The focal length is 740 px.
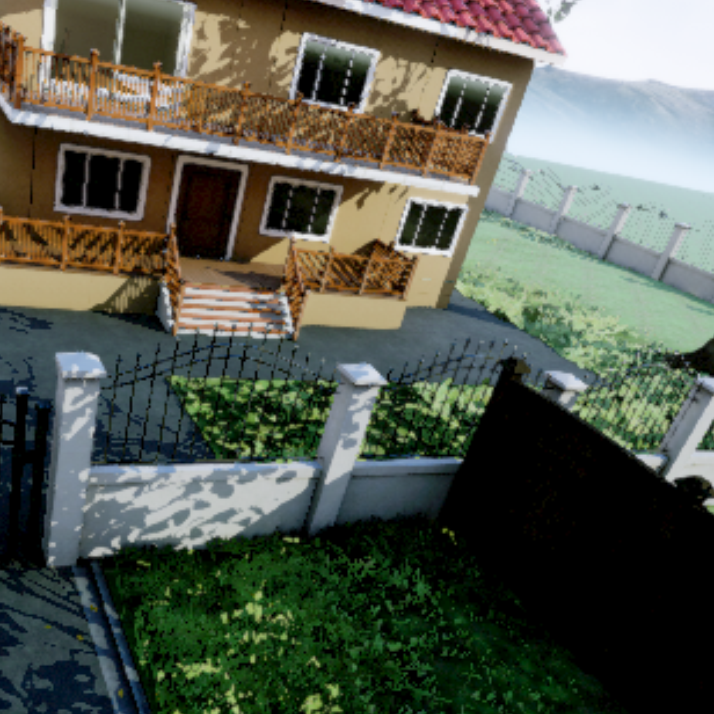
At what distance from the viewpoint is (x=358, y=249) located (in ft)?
67.3

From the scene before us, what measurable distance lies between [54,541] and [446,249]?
53.1ft

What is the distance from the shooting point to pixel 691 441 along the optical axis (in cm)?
1282

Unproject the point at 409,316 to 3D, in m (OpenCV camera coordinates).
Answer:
(1.25, -0.96, 21.14)

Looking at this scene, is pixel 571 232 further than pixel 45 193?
Yes

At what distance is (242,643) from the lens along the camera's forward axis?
293 inches

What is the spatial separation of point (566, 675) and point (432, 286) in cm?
1491

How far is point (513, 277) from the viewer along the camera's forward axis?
28.6 metres

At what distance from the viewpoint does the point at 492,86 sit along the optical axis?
2053cm

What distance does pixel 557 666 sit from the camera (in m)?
8.56

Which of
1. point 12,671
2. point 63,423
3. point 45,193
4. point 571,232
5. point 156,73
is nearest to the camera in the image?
point 12,671

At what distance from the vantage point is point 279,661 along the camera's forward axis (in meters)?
7.26

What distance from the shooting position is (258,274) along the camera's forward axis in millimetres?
18114

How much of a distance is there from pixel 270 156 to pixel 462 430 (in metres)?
6.42

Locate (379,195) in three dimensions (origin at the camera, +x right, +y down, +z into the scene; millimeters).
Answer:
(374, -3958, 20137)

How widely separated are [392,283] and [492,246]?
14.1 m

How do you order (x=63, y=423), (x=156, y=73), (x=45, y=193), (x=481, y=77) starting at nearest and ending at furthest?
(x=63, y=423) → (x=156, y=73) → (x=45, y=193) → (x=481, y=77)

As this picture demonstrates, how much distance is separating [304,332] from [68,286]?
551cm

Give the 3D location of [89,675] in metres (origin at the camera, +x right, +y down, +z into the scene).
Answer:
(-2.60, 3.10, 6.55)

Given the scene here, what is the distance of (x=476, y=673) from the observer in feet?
26.4

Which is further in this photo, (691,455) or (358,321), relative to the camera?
(358,321)

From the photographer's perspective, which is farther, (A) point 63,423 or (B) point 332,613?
(B) point 332,613

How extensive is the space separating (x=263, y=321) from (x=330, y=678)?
10.3 m
